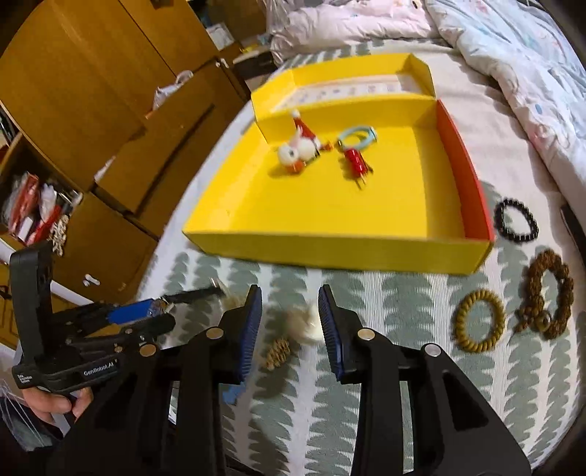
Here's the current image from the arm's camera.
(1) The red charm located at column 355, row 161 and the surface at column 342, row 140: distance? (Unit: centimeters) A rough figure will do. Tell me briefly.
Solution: Looks like 8 centimeters.
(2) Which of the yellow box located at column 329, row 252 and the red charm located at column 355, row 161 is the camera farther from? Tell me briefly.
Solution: My answer is the red charm.
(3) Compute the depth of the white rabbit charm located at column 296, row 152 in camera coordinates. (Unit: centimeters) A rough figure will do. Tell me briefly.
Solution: I'd estimate 30 centimeters.
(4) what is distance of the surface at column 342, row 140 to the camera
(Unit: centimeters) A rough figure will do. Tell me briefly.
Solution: Looks like 33 centimeters.
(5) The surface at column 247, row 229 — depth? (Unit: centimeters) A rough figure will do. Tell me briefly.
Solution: About 31 centimeters from the camera.
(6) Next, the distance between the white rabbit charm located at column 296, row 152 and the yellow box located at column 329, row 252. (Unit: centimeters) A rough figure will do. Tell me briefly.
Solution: About 17 centimeters.
